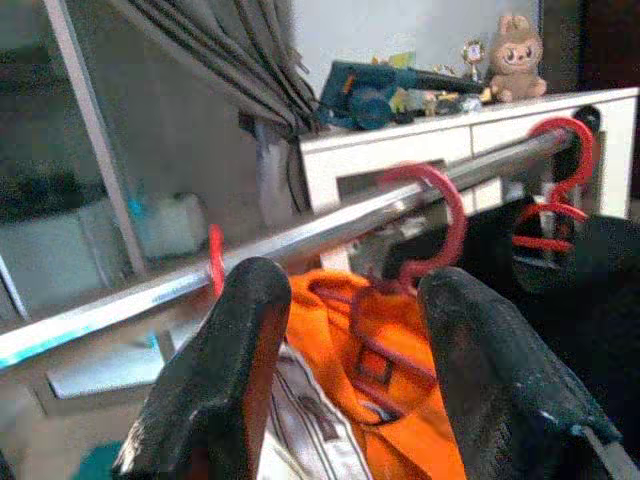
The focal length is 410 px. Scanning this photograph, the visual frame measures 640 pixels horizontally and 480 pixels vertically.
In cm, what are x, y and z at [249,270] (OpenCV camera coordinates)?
(-1.6, 0.7, 9.1)

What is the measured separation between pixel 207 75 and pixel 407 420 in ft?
3.471

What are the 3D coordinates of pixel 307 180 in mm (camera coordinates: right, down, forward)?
(-27, -125, 841)

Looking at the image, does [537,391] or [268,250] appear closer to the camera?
[537,391]

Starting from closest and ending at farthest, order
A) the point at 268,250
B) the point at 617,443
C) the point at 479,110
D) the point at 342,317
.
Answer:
the point at 617,443
the point at 268,250
the point at 342,317
the point at 479,110

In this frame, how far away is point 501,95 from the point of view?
101.9 cm

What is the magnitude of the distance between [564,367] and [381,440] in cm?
16.3

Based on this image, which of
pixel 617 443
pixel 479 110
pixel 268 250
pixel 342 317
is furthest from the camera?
pixel 479 110

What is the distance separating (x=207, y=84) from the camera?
1065mm

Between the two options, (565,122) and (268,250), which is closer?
(268,250)

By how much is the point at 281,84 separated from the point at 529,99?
637 mm

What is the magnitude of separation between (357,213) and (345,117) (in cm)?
78.2

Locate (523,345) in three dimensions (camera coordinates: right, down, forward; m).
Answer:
(0.033, 0.017, 0.066)

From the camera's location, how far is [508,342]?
66 millimetres

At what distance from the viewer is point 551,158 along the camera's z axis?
322 millimetres

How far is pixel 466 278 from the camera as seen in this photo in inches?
3.51

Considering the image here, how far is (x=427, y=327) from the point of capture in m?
0.095

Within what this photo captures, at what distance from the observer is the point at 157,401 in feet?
0.203

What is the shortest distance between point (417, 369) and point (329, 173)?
2.168 feet

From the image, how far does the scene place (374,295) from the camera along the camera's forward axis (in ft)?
0.814

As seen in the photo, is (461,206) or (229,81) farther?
(229,81)

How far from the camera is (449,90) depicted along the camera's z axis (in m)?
0.948

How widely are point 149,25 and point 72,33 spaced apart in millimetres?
216
